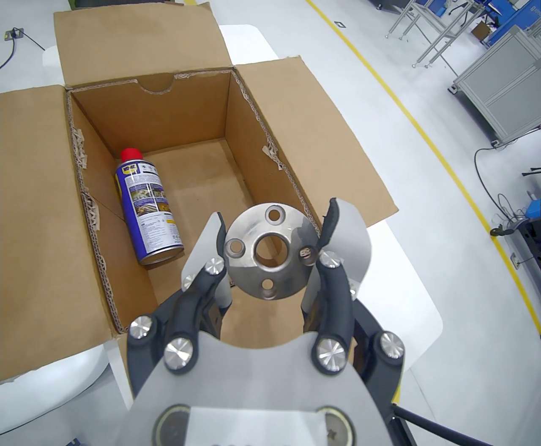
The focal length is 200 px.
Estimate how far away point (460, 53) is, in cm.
283.4
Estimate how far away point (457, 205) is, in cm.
155.7
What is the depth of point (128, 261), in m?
0.25
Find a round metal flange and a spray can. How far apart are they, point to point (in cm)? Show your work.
Round metal flange: pixel (263, 220), depth ≈ 12.1 cm
Spray can: pixel (157, 240), depth ≈ 28.3 cm
Gap across the image ≈ 15.4 cm
Depth gap = 28.3 - 12.1 = 16.2 cm
Straight-line distance = √(gap across the image² + depth gap²) = √(15.4² + 16.2²) = 22.4 cm
